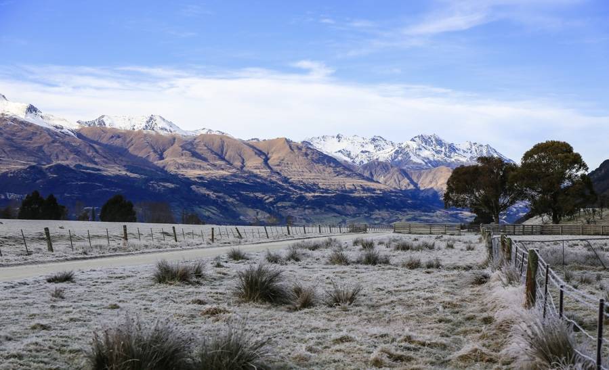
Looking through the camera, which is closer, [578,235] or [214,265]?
[214,265]

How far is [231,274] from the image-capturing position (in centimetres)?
1866

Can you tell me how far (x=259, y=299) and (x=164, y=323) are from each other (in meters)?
4.94

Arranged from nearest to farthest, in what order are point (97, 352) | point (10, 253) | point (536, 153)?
point (97, 352)
point (10, 253)
point (536, 153)

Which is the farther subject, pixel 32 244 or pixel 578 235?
pixel 578 235

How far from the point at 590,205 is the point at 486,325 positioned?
6793 cm

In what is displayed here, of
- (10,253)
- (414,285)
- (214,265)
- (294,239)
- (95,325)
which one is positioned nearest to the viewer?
(95,325)

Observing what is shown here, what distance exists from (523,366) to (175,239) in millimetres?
37590

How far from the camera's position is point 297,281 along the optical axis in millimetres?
16109

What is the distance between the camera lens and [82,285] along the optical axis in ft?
51.3

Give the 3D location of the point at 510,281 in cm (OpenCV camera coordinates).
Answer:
(478, 223, 1343)

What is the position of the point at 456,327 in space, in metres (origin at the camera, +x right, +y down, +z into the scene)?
(2.91, 2.73, 11.05)

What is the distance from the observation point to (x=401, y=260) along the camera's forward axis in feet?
78.7

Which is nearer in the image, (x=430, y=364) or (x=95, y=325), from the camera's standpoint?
(x=430, y=364)

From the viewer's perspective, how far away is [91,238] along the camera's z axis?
4419cm

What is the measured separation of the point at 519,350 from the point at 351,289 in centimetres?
680

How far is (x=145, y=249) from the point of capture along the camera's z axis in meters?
34.2

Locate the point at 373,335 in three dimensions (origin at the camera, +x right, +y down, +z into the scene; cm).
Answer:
(124, 271, 1038)

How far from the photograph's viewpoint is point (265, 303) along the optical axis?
13430 millimetres

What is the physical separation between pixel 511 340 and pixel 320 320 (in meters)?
4.09

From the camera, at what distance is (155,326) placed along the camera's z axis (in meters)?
8.09

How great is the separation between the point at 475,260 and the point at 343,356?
1729 centimetres

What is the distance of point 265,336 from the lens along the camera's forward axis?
10.1m
